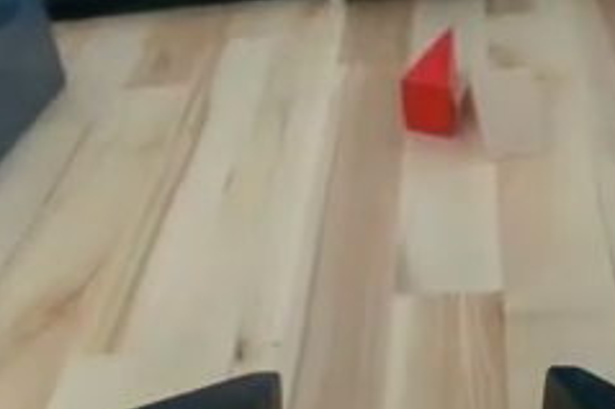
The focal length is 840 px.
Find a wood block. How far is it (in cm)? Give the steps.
Pixel: (510, 101)
Opposite edges: (478, 116), (547, 109)
Apparent size = √((547 − 478)² + (116 − 109)²) = 69 px
Real size ≈ 3.6 cm
Distance from the camera = focal length × real size ÷ apparent size = 840 × 3.6 ÷ 69 = 43.8 cm
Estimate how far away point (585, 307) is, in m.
0.32
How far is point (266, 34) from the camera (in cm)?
53.6
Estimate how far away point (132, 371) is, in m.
0.33
